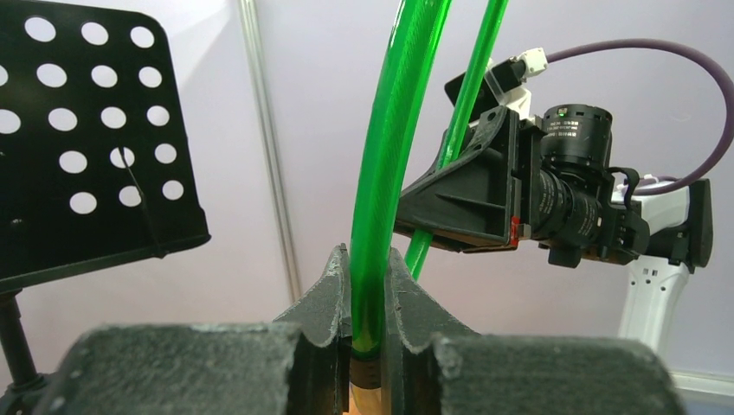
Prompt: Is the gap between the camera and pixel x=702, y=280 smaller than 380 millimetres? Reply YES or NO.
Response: NO

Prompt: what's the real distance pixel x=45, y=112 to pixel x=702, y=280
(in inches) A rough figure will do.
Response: The direct distance between pixel x=45, y=112 and pixel x=702, y=280 works out to 39 inches.

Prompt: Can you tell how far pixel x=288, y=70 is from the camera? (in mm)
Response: Pixel x=288, y=70 has a depth from the camera of 950 millimetres.

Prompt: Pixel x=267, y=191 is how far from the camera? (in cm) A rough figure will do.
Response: The distance from the camera to pixel x=267, y=191 is 101 centimetres.

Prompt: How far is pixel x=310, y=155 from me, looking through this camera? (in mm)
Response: The camera is separated from pixel x=310, y=155 by 976 millimetres.

